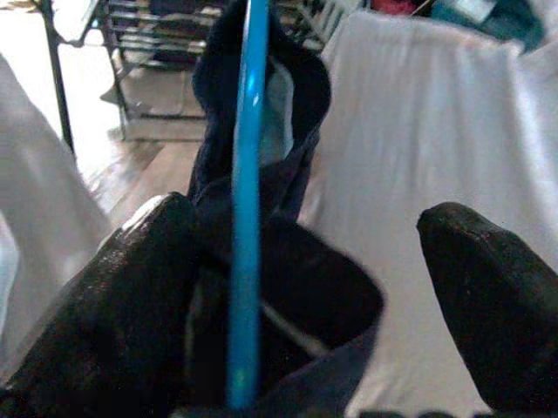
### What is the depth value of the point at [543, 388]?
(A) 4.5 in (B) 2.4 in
B

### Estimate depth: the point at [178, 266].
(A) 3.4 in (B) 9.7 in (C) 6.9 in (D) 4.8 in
A

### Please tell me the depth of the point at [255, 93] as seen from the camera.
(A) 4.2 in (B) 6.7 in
A

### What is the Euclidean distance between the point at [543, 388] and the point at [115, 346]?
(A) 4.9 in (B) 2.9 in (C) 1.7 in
B

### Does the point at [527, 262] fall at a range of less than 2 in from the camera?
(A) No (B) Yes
A

